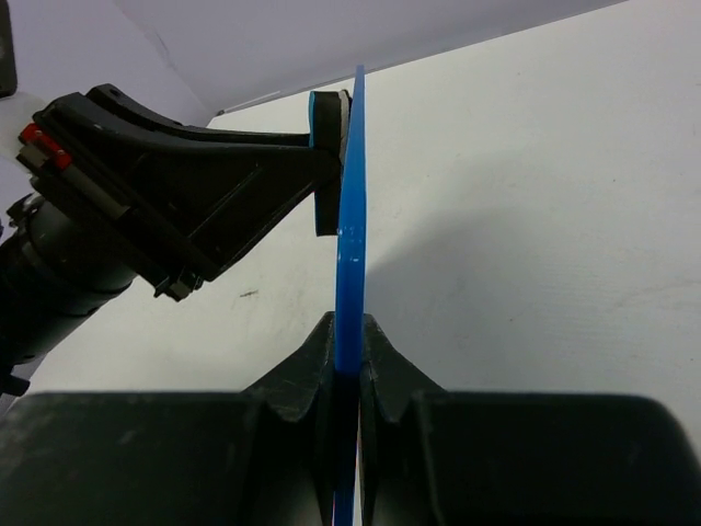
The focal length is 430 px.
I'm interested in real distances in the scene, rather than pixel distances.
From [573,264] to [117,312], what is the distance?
62.9 cm

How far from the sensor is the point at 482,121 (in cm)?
48.4

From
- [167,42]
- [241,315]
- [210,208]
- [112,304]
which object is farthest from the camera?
[167,42]

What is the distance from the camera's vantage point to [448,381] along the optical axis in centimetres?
32.7

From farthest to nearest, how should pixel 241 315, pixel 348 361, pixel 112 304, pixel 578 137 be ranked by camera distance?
pixel 112 304, pixel 241 315, pixel 578 137, pixel 348 361

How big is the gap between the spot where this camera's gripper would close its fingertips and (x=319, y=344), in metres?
0.040

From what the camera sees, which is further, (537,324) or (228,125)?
(228,125)

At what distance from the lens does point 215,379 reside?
460mm

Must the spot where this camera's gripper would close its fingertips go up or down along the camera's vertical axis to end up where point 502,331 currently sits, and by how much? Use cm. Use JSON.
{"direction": "down", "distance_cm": 3.5}

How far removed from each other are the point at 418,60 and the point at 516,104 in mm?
225

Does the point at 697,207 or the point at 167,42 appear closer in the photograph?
the point at 697,207

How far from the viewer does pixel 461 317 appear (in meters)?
0.353

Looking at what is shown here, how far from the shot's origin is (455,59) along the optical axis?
0.589 meters

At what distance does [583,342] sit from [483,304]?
7.9cm

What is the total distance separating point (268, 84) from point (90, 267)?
0.764 m

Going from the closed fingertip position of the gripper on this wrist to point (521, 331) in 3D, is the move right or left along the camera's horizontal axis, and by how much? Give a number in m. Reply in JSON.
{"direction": "right", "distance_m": 0.132}

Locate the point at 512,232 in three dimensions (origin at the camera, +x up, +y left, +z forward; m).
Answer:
(0.025, -0.143, 0.375)

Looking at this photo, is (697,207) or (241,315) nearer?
(697,207)

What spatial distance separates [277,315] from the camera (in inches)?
18.51

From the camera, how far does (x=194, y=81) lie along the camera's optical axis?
94.1 centimetres

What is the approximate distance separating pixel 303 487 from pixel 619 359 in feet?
0.929

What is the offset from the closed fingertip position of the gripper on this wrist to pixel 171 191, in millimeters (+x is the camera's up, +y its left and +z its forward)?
(50, 76, 43)

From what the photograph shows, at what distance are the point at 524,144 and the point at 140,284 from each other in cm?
58.2

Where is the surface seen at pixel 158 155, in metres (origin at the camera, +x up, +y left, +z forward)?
(0.046, 0.082, 0.185)

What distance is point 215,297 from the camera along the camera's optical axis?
54.9cm

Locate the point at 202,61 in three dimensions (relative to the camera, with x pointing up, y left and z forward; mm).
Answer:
(410, 300, 878)

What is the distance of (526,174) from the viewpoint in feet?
1.331
